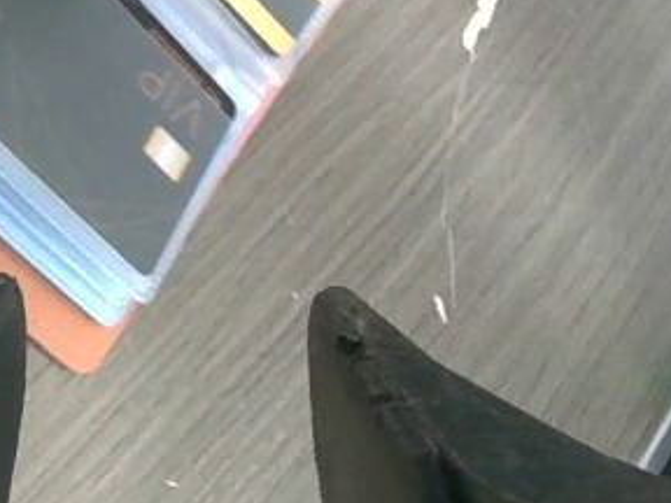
- Along the viewing direction, how far away is pixel (124, 217)?
- 21.9 cm
- Tell me the distance between pixel (564, 117) and pixel (124, 217).
- 17.2 cm
- Which lies at the greater depth: pixel (292, 459) or pixel (564, 117)?
- pixel (564, 117)
- Can you tell how far pixel (585, 383) is from the camera?
- 34.2 cm
